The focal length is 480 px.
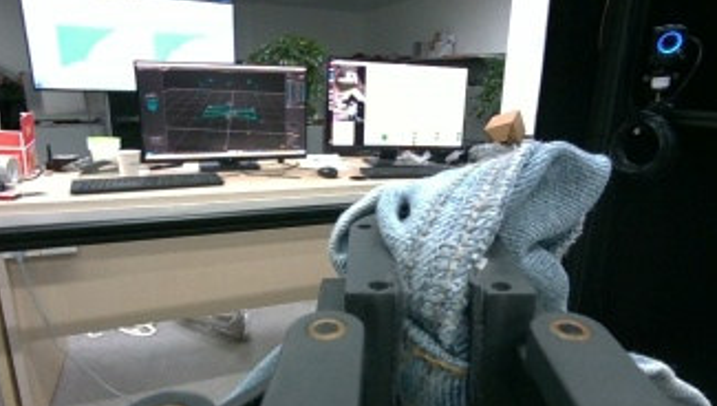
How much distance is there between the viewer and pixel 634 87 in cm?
127.0

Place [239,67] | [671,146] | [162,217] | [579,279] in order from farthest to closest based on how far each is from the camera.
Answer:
[239,67] → [579,279] → [671,146] → [162,217]

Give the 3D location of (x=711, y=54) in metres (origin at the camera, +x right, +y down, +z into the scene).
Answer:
(0.853, -0.360, 1.125)

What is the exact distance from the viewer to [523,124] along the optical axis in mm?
2399

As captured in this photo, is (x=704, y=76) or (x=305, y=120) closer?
(x=704, y=76)

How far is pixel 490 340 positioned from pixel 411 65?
1.945m

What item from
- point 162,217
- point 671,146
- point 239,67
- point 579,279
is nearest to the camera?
point 162,217

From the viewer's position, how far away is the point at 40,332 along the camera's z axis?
1.415m

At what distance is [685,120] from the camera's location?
1176mm

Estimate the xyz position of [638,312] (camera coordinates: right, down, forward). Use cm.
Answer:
(83.4, 32.5, 137.0)

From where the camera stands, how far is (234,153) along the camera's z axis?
1.875 meters

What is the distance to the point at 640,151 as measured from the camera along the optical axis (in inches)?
49.74

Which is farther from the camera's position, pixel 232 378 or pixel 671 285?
pixel 232 378

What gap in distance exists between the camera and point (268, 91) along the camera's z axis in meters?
1.848

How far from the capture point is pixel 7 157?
1523 millimetres

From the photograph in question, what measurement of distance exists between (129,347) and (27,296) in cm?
70.7

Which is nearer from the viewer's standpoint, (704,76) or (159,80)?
(704,76)

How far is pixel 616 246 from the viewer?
4.638 ft

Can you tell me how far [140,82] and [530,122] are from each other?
5.808ft

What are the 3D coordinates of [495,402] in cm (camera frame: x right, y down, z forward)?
(2.4, 3.5, 8.1)

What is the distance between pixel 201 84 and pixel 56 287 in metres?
0.824

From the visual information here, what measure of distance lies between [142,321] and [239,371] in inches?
19.85

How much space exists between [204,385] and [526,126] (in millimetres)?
1877
